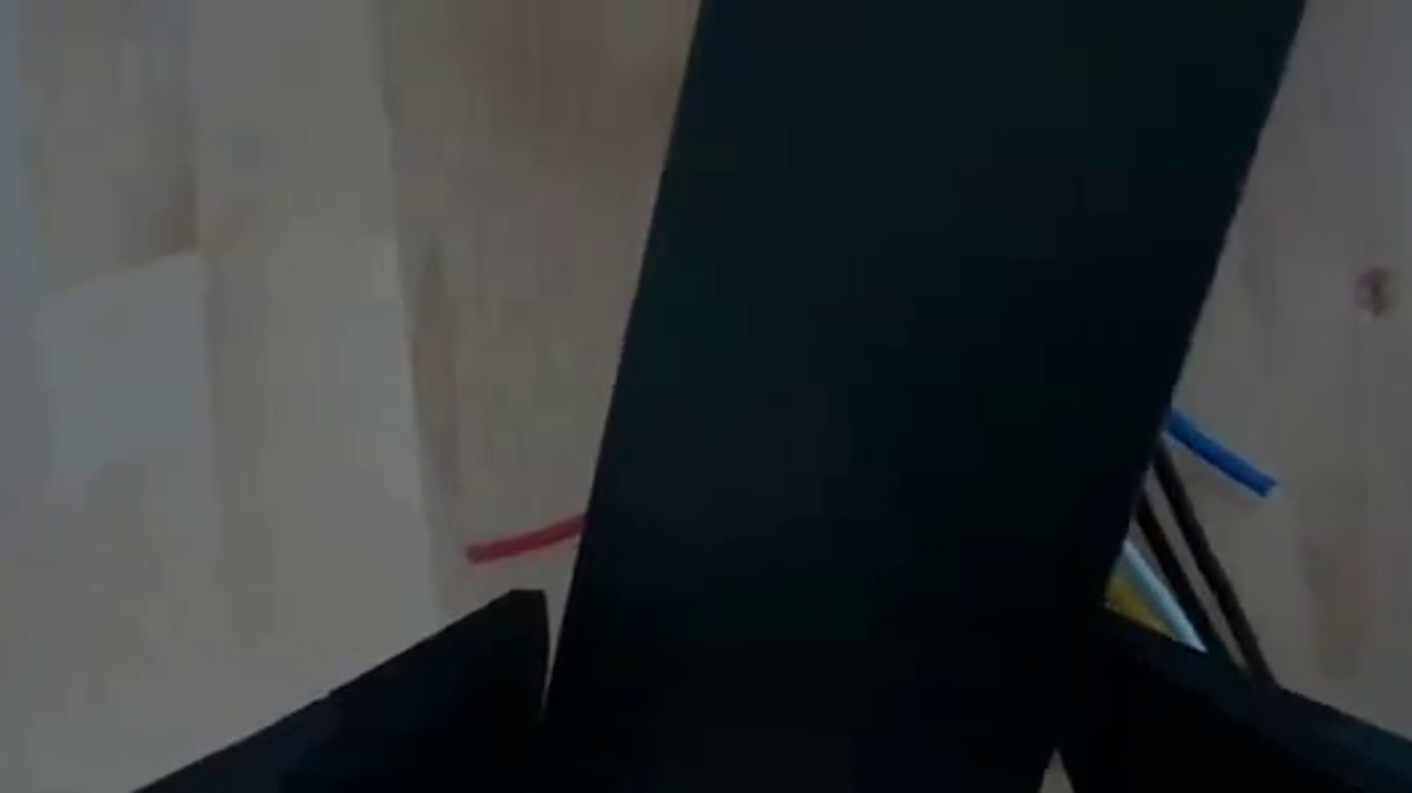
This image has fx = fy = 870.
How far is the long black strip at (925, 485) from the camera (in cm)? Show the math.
Real size ≈ 4.8 cm
Edge pixels: (611, 413), (1121, 531)
Size in pixels = √((1121 − 611)² + (531 − 413)²) = 523 px
Depth = focal length × real size / size in pixels = 870 × 4.8 / 523 = 8.0 cm
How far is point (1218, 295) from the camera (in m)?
0.13
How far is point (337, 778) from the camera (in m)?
0.06
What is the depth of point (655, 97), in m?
0.16
